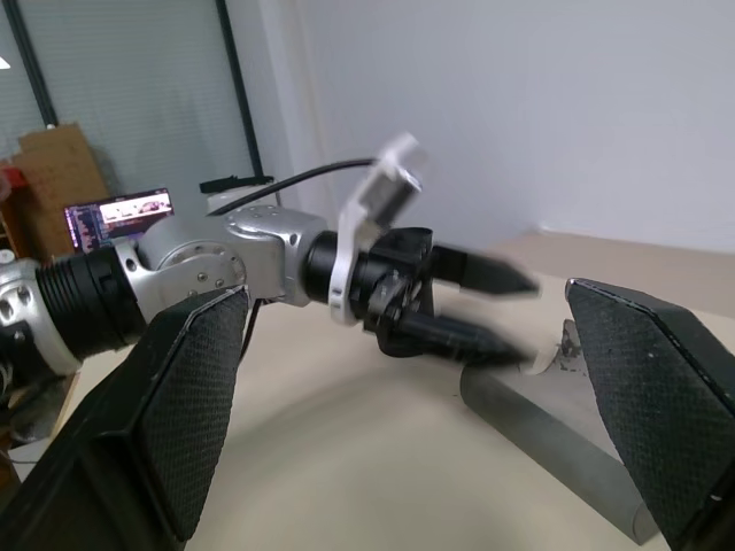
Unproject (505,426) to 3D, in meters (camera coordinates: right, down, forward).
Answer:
(0.097, 0.103, 0.304)

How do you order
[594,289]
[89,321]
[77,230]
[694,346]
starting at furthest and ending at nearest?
[77,230] → [89,321] → [594,289] → [694,346]

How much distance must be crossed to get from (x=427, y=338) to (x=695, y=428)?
0.629 feet

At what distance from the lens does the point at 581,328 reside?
0.313 ft

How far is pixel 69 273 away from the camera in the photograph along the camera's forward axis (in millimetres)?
240

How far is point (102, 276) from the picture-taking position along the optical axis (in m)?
0.24

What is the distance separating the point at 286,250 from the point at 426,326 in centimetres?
9.9

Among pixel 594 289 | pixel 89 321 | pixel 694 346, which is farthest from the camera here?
pixel 89 321

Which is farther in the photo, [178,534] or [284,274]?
[284,274]

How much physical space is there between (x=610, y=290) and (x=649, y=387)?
0.068 ft

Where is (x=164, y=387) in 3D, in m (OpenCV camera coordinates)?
(-0.028, 0.016, 0.063)

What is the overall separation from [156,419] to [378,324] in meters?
0.20

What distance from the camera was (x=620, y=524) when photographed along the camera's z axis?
0.738ft

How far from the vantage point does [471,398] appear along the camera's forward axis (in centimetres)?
33.3

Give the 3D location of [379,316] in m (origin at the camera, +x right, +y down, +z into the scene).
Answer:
(0.010, 0.024, 0.259)

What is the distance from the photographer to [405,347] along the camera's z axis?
0.26 metres

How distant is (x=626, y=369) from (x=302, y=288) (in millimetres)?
233

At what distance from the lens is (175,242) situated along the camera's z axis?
0.25m

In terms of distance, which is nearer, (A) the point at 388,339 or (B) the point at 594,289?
(B) the point at 594,289

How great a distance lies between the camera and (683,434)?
65 millimetres

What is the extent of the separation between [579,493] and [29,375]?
0.993 feet

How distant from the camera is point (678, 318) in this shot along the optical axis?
7.2cm

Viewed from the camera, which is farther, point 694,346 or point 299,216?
point 299,216
